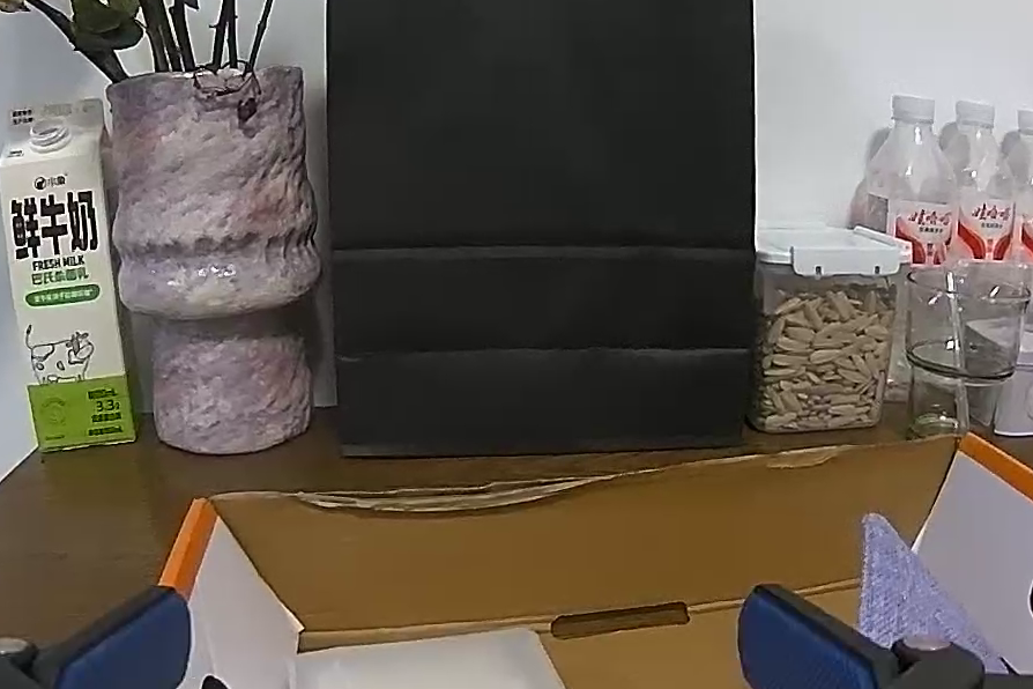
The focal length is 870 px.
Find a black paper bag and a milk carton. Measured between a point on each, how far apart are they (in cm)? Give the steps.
Black paper bag: at (540, 94), depth ~ 48.4 cm
Milk carton: at (52, 187), depth ~ 50.7 cm
Difference in the image plane ~ 31.5 cm
Depth difference = 50.7 - 48.4 = 2.3 cm
Straight-line distance = sqrt(difference in the image plane**2 + depth difference**2) = sqrt(31.5**2 + 2.3**2) = 31.6 cm
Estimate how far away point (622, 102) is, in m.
0.48
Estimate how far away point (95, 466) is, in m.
0.53
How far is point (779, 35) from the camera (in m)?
0.57
